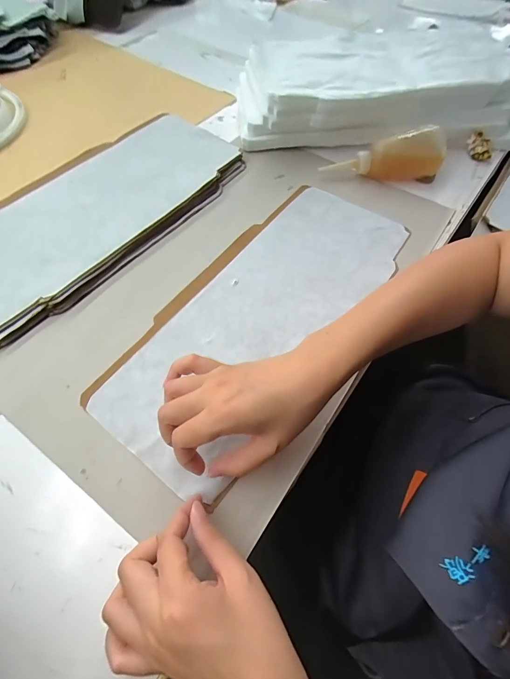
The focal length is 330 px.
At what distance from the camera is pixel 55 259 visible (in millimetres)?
396

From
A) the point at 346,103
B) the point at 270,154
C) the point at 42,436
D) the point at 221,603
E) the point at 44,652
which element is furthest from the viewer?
the point at 270,154

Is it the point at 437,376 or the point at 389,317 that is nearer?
the point at 389,317

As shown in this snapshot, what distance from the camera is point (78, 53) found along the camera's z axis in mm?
645

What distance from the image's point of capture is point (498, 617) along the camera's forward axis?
187mm

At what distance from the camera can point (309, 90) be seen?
474 mm

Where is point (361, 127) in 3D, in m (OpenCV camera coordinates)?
(0.166, -0.331, 0.521)

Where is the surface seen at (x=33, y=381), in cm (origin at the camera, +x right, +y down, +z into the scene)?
(-22.6, 4.3, 33.9)

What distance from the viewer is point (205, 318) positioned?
1.250 ft

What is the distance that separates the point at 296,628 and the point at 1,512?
32.1cm

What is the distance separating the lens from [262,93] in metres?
0.483

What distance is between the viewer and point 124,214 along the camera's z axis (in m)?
0.436

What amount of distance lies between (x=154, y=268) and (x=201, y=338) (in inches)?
4.60

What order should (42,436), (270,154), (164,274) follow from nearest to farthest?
(42,436), (164,274), (270,154)

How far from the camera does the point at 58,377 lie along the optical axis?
34.2 cm

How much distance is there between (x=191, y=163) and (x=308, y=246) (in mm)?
217

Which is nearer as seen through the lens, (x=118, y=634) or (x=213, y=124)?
(x=118, y=634)

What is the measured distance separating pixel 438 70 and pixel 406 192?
202mm

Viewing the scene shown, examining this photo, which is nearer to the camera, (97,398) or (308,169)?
(97,398)

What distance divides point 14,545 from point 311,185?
540mm

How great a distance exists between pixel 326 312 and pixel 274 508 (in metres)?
0.214

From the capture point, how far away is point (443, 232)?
455 millimetres

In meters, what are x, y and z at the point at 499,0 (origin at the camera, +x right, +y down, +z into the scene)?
(0.858, -1.189, 1.165)
